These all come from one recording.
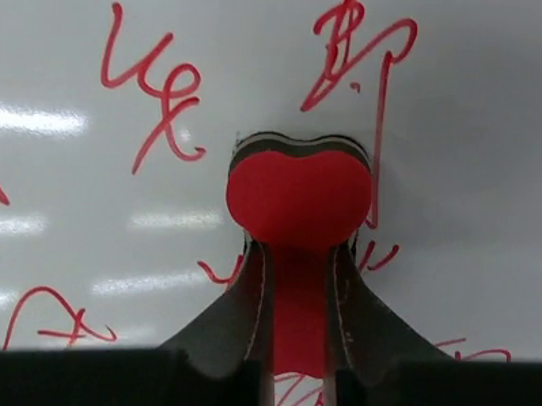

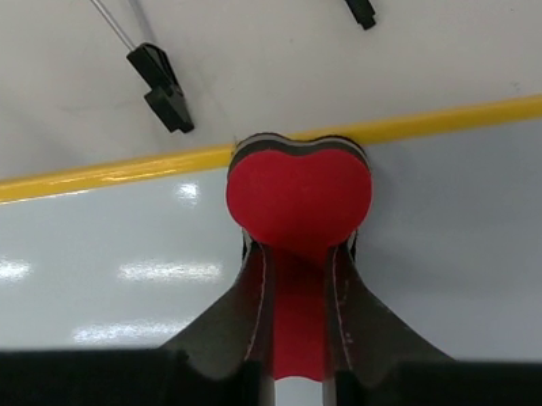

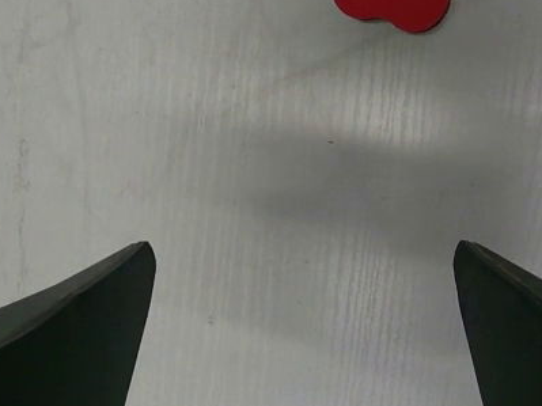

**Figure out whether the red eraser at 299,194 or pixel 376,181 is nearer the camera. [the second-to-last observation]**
the red eraser at 299,194

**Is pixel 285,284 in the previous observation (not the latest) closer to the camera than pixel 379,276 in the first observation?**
yes

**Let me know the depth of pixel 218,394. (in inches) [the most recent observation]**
9.6 inches

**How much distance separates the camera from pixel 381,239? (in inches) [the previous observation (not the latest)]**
6.5 inches

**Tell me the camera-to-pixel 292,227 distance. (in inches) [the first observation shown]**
5.4 inches

